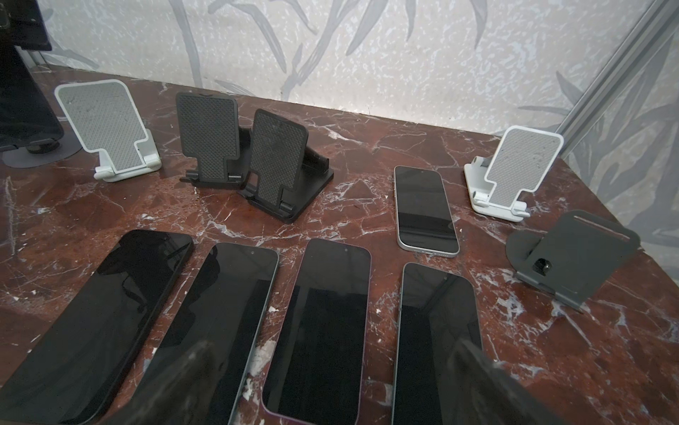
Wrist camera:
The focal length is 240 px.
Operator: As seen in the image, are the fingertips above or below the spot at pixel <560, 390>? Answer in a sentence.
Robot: The fingertips appear above the spot at pixel <560, 390> in the image.
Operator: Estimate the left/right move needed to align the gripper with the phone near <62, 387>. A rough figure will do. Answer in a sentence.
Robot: It's 7 inches to the left.
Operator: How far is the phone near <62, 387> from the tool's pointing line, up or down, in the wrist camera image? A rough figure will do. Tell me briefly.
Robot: About 3 inches down.
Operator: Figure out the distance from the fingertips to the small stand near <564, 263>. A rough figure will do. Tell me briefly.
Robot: Around 11 inches to the small stand near <564, 263>.
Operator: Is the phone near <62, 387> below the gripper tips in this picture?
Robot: Yes.
